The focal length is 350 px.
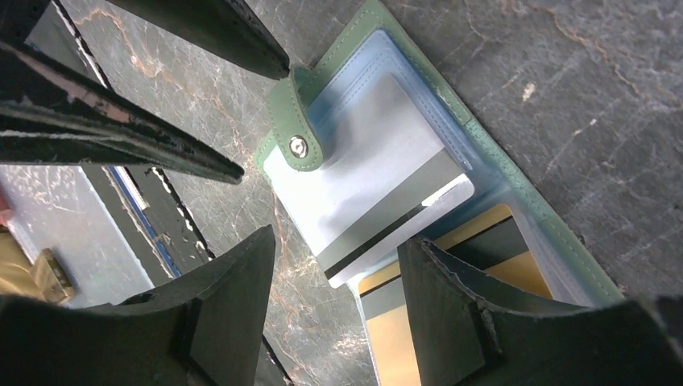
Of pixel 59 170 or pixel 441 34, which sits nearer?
pixel 441 34

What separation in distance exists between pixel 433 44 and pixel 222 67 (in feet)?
0.38

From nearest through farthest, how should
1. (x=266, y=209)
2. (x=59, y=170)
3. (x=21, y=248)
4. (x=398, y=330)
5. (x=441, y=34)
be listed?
(x=441, y=34)
(x=398, y=330)
(x=266, y=209)
(x=59, y=170)
(x=21, y=248)

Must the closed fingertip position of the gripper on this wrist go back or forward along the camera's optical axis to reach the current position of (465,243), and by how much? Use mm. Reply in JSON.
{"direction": "back", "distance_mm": 22}

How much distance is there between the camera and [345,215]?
5.87 inches

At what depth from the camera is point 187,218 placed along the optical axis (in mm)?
259

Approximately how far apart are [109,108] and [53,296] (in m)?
0.63

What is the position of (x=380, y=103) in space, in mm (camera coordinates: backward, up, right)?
(-131, 34, 15)

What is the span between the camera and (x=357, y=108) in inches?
5.40

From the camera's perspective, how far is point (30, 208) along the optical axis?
488 mm

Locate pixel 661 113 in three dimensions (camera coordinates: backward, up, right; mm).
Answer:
(-95, 22, 88)

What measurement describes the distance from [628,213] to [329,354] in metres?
0.17

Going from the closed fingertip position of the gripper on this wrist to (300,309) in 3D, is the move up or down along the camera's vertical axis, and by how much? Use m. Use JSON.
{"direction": "down", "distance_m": 0.056}

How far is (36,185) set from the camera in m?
0.43

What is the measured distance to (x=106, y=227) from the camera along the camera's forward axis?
34.9cm

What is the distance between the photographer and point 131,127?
8.4 centimetres

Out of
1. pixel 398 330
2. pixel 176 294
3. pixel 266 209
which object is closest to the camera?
pixel 176 294

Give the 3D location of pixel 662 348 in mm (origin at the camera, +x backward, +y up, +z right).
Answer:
(-33, -15, 30)

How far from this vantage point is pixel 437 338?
9.4cm

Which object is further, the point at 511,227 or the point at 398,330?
the point at 398,330

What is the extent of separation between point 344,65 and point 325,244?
7.8 centimetres

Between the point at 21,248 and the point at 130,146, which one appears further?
the point at 21,248

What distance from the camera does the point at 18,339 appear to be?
35 millimetres

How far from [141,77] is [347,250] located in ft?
0.61

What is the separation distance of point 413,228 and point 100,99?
0.10 meters

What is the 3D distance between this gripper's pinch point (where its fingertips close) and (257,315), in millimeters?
48

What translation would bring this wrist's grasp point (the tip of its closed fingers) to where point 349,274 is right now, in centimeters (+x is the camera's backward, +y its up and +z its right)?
(-0.3, -1.9, 0.6)
